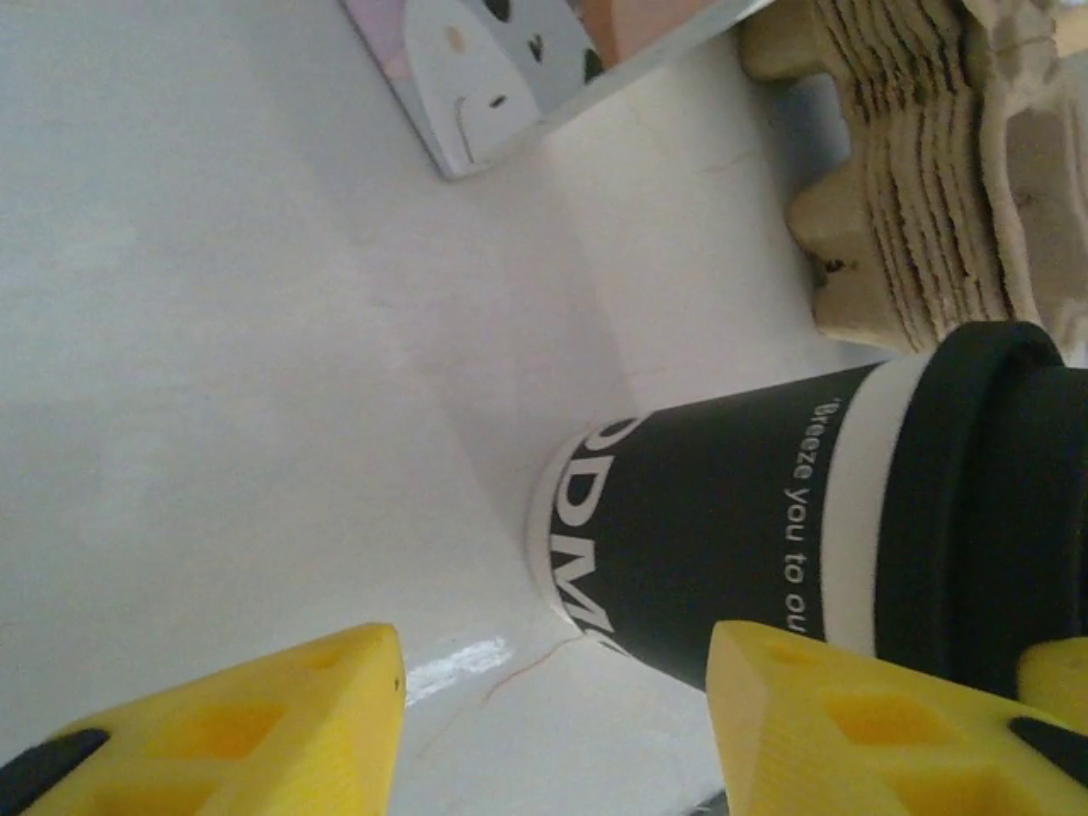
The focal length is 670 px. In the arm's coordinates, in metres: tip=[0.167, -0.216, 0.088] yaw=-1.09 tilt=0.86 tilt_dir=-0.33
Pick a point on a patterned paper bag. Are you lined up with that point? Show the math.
Patterned paper bag: pixel (493, 51)
Spot straight below the gripper: (343, 591)
Error right in the image: about 0.014 m
Error up in the image: about 0.116 m
Image right, in the arm's axes = (cos(yaw), sin(yaw)) = (cos(-1.09), sin(-1.09)) = (0.462, -0.887)
Image up, in the arm's axes = (-sin(yaw), cos(yaw)) = (0.887, 0.462)
Move = error right * image right + error up * image up = 0.014 * (0.462, -0.887) + 0.116 * (0.887, 0.462) = (0.109, 0.041) m
New position = tip + move = (0.167, -0.216) + (0.109, 0.041) = (0.276, -0.175) m
Distance to move = sqrt(0.109^2 + 0.041^2) = 0.116 m
Lined up (within 0.02 m)? 0.116 >= 0.02, so no
